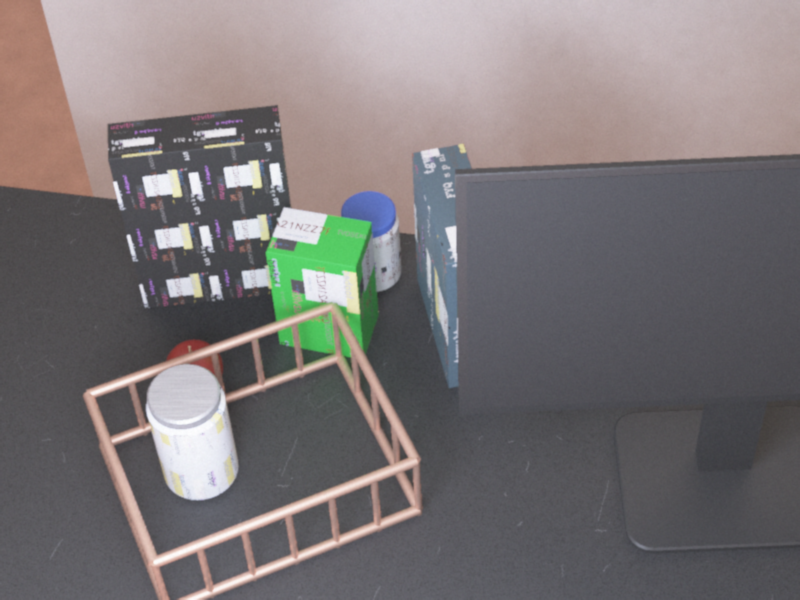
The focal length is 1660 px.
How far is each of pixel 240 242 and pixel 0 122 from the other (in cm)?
131.1

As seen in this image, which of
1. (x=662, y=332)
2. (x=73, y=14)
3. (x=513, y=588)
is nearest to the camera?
(x=662, y=332)

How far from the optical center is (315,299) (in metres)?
1.783

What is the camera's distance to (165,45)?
90.18 inches

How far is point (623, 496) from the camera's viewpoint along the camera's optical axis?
5.624ft

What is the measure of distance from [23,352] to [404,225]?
0.777 meters

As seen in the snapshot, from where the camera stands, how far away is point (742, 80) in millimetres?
2145

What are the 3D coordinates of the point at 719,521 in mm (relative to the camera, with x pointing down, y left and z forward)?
(226, -326, 1691)

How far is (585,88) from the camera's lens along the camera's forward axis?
220.7 cm

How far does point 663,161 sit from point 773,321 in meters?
0.244

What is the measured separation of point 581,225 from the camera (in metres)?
1.405

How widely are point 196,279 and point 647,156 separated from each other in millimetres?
724

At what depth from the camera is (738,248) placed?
4.704ft

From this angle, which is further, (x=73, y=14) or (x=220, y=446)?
(x=73, y=14)

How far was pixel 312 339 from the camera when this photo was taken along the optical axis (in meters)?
1.842

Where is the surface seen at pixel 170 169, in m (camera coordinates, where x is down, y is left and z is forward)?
(-0.136, 0.240, 1.734)

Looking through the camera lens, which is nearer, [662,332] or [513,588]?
[662,332]

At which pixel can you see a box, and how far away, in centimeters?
(200,201), 177.7 centimeters
